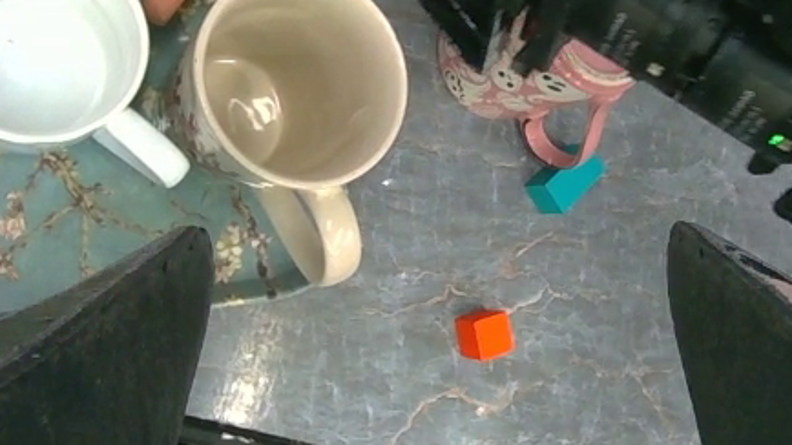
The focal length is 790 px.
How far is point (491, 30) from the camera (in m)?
0.34
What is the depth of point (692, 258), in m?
0.13
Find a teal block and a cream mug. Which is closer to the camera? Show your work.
Teal block: pixel (561, 185), depth ~ 53.2 cm
Cream mug: pixel (291, 75), depth ~ 42.5 cm
Depths: 42.5 < 53.2
Closer: cream mug
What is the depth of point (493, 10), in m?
0.33
